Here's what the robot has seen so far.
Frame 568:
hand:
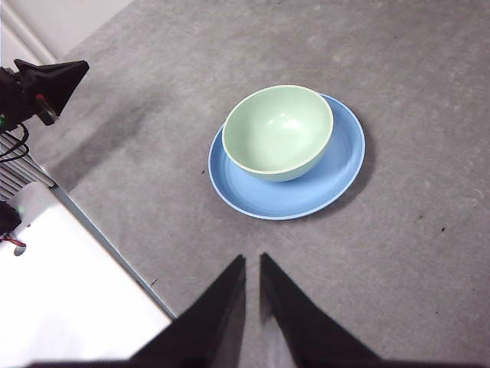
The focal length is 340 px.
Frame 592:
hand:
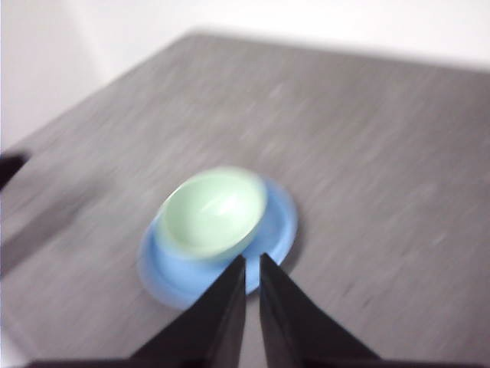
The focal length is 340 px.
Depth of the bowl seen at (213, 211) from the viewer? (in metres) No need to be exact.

0.50

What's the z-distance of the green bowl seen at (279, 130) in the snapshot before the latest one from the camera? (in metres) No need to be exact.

0.47

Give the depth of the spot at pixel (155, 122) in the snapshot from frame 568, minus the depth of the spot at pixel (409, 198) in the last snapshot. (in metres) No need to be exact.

0.09

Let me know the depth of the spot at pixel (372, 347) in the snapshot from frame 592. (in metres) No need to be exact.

0.35

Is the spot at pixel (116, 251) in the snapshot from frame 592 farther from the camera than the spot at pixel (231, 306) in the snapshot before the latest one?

Yep

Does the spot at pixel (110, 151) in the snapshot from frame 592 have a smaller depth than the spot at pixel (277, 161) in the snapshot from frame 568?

Nope

